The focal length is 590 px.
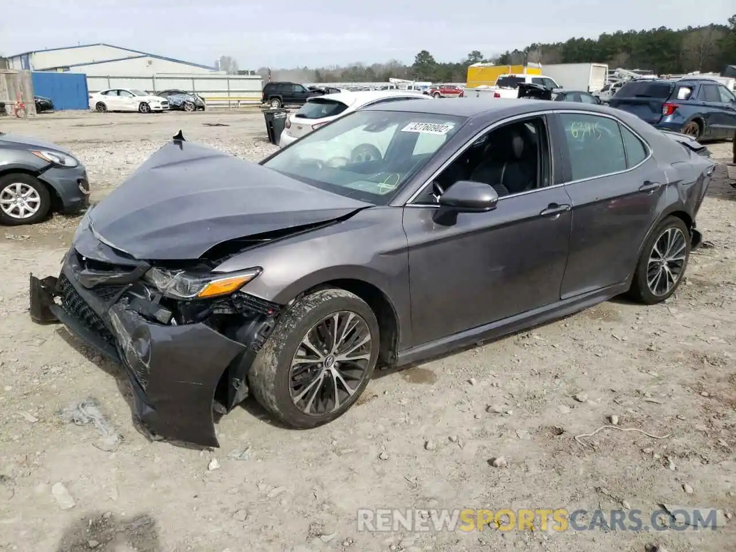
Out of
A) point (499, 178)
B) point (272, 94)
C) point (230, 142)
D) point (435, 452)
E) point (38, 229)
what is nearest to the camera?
point (435, 452)

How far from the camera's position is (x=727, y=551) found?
2496mm

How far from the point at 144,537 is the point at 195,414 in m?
0.55

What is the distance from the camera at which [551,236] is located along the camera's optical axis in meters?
3.87

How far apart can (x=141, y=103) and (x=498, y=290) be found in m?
34.1

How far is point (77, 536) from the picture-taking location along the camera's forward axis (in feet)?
7.89

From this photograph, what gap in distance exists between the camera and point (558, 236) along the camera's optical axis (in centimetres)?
391

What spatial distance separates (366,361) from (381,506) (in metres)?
0.84

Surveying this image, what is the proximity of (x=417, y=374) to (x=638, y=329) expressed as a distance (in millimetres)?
1994

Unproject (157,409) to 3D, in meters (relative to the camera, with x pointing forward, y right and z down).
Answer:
(2.73, -0.98, 0.62)

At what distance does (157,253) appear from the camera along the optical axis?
2805 millimetres

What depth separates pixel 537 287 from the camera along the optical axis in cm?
392

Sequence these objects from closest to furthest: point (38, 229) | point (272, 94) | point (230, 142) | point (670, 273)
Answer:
point (670, 273), point (38, 229), point (230, 142), point (272, 94)

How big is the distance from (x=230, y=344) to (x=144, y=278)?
0.61 meters

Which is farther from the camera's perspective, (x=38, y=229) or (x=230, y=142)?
(x=230, y=142)

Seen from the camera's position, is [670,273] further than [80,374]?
Yes

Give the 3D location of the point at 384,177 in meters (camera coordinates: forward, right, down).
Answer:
(3.54, 0.10, -0.59)

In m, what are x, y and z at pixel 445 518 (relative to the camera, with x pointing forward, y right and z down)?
(2.62, 0.35, 1.08)

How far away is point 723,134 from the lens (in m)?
15.8

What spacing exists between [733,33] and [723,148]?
2582 inches

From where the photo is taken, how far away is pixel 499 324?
3795 millimetres

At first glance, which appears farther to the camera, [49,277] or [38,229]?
[38,229]

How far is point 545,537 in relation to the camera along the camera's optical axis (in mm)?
2541
